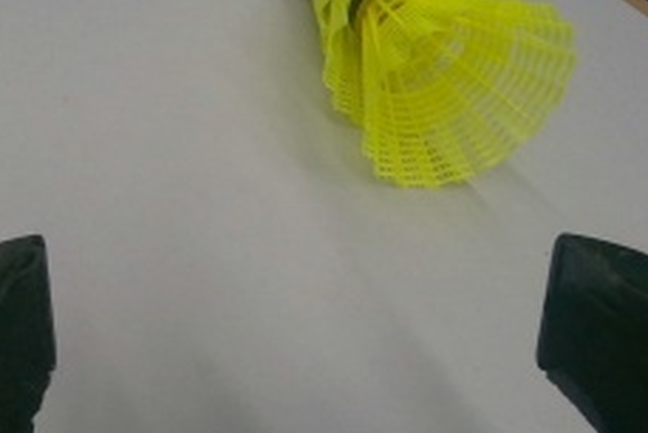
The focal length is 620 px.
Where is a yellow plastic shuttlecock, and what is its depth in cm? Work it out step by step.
Location: (448, 58)
Edges: (324, 70), (544, 5)
Size in the image = sqrt((544 - 324)**2 + (70 - 5)**2) = 229 px
Real size ~ 6.8 cm
Distance from the camera = focal length * real size / size in the image = 620 * 6.8 / 229 = 18.4 cm
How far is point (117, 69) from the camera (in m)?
0.198
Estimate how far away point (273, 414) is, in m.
0.137
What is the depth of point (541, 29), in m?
0.175
